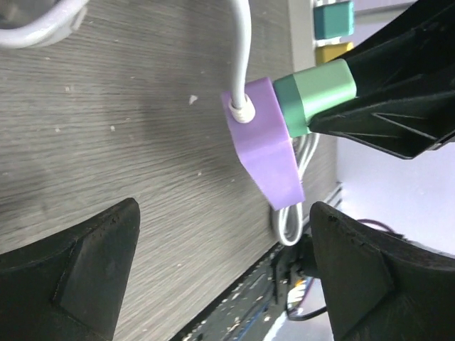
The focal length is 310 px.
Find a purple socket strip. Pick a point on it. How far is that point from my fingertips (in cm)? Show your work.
Where the fingertips would meet: at (223, 209), depth ~ 14.9 cm
Purple socket strip: at (261, 138), depth ~ 17.2 cm
Forward = object depth - fingertip depth = 17.2 - 14.9 = 2.3 cm
Right of the fingertips ~ 2.1 cm
Down from the fingertips ~ -3.7 cm
Straight-line distance = sqrt(forward**2 + right**2 + down**2) = sqrt(2.3**2 + 2.1**2 + (-3.7)**2) = 4.8 cm
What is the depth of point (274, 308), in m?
0.42
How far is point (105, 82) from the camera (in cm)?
18.3
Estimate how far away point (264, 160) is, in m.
0.18
